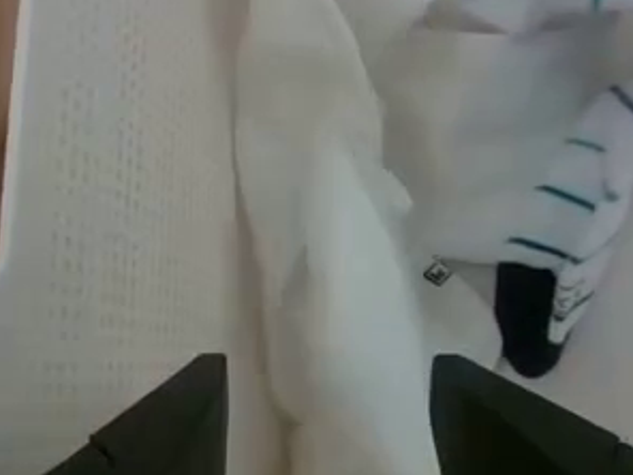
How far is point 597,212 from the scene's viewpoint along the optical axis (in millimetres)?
222

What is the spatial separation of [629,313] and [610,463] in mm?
179

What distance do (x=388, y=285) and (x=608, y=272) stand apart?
8.2 cm

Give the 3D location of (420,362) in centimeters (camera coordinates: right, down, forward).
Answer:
(3.0, 3.7, 20.9)

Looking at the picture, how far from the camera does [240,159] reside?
0.214 meters

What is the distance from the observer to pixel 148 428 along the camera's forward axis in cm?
7.6

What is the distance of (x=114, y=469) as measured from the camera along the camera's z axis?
0.066 meters

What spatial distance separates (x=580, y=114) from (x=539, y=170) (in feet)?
0.070

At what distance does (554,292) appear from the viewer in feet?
0.739

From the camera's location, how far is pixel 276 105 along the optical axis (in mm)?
216

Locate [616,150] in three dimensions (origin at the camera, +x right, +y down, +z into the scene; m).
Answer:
(0.092, -0.026, 0.222)

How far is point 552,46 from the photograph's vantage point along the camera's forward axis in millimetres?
229

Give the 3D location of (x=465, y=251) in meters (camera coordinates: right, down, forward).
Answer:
(0.048, 0.005, 0.230)

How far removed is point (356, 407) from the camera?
0.198 metres

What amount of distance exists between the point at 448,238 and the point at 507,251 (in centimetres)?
1.9

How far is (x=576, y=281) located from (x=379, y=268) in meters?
0.066

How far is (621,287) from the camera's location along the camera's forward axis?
237mm
